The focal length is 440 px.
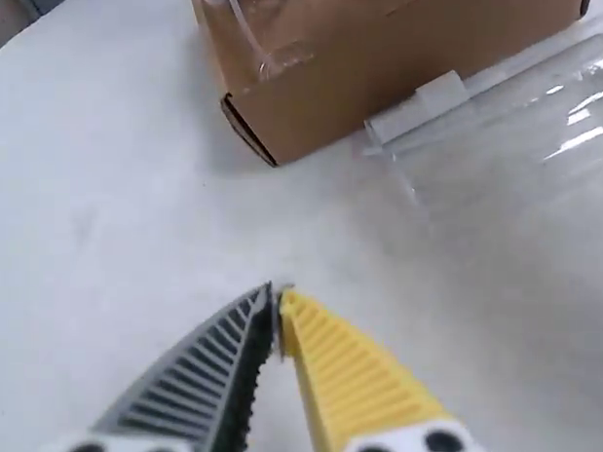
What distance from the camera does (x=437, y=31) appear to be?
0.204m

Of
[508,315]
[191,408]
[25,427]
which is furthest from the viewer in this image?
[25,427]

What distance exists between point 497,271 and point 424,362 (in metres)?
0.046

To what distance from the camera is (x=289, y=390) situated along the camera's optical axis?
183 millimetres

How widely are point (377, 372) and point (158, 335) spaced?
0.509 ft

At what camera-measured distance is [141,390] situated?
0.298 feet

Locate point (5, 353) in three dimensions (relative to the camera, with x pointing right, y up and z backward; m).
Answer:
(-0.181, -0.078, -0.270)

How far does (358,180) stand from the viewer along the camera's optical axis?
8.54 inches

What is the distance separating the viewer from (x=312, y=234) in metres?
0.214

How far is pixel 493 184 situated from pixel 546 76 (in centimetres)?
6.0

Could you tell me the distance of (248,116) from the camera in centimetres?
21.1

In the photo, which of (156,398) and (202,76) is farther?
(202,76)

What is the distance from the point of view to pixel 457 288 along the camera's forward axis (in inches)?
6.92

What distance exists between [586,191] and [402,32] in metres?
0.103

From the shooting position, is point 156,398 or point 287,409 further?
point 287,409

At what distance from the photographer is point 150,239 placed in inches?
10.15

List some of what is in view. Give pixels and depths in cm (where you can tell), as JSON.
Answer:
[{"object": "clear bottle", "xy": [508, 97]}, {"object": "box", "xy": [382, 58], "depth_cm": 20.7}]

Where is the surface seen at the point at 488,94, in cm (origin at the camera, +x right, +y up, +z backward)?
(8.9, 6.2, -20.8)
